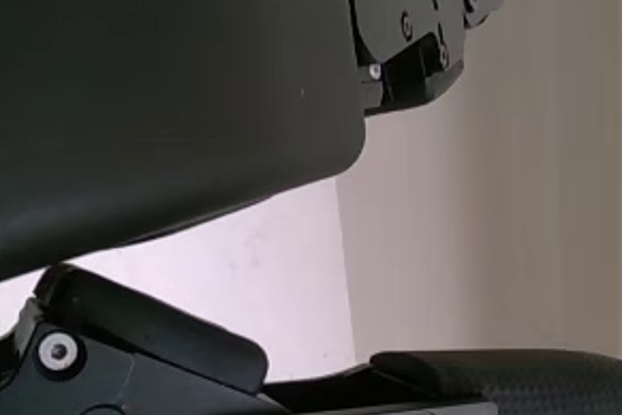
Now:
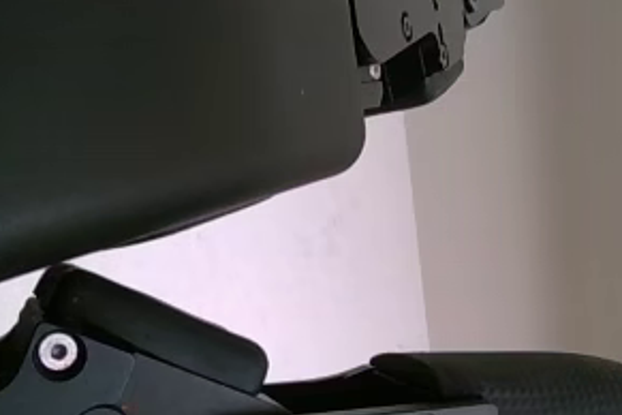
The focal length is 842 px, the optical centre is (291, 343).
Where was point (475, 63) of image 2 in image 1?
hidden
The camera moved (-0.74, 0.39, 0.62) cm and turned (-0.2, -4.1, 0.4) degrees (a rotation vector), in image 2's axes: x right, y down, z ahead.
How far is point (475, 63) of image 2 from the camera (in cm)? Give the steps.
Match in image 1: hidden, so can't triangulate
Depth: about 48.4 cm
